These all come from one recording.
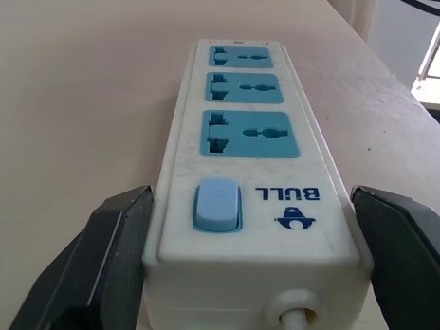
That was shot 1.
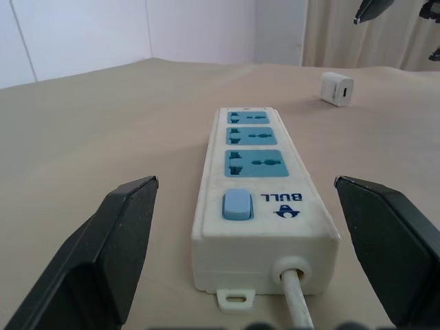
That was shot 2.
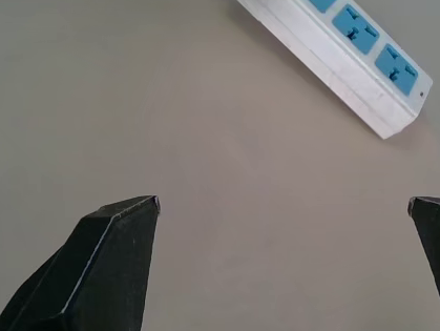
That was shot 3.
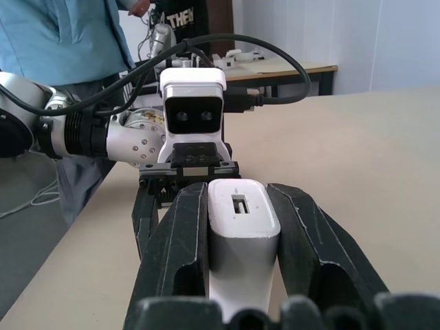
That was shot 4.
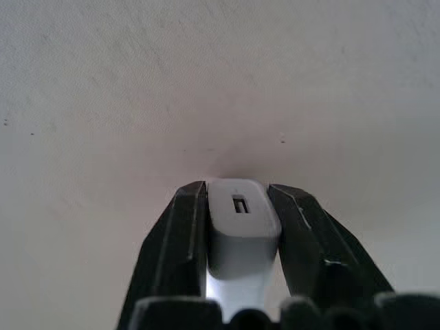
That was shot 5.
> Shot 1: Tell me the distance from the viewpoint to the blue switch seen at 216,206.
It's about 94 millimeters away.
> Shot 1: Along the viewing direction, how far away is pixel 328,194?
I'd estimate 104 millimeters.
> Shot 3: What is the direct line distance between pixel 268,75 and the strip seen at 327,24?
Close to 56 millimeters.
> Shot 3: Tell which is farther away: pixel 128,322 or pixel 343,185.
Pixel 343,185 is further.
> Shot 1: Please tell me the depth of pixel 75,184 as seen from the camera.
Maybe 147 millimeters.
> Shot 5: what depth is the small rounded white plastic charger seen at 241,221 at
Close to 81 millimeters.
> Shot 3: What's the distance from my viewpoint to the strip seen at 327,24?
The depth is 283 millimeters.
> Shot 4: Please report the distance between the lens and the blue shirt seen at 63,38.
Approximately 784 millimeters.
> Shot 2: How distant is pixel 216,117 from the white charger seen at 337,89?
It's about 200 millimeters.
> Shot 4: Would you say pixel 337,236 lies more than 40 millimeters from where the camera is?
Yes
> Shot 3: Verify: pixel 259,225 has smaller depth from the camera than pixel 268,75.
Yes
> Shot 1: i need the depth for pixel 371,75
Somewhere near 281 millimeters.
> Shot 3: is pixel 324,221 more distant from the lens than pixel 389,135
No
